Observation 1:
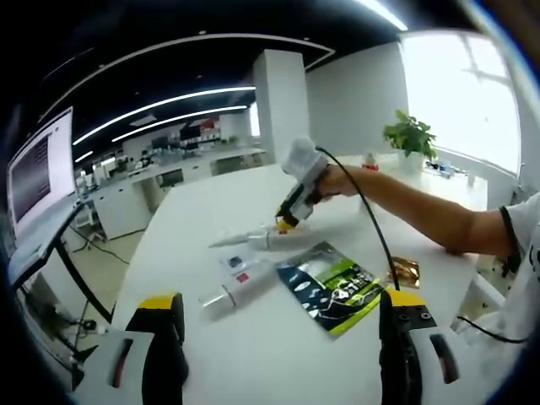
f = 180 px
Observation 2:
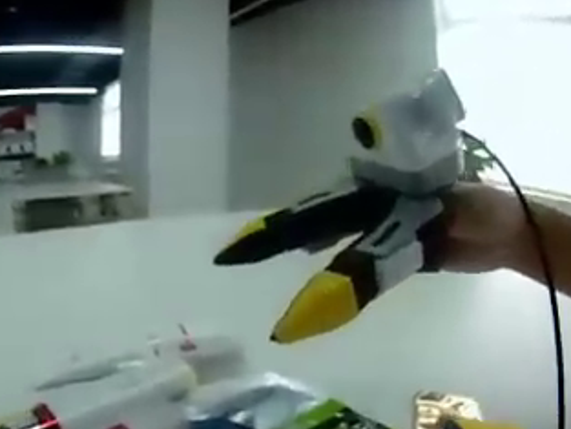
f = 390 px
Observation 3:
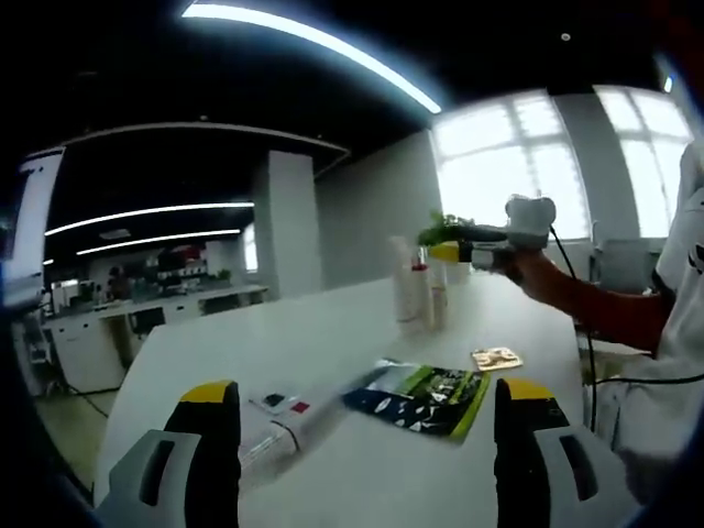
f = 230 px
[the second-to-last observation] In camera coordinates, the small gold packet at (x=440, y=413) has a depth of 279 mm.
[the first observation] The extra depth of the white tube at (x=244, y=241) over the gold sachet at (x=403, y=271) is 137 mm.
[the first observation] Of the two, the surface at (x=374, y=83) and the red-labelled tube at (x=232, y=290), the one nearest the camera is the red-labelled tube at (x=232, y=290).
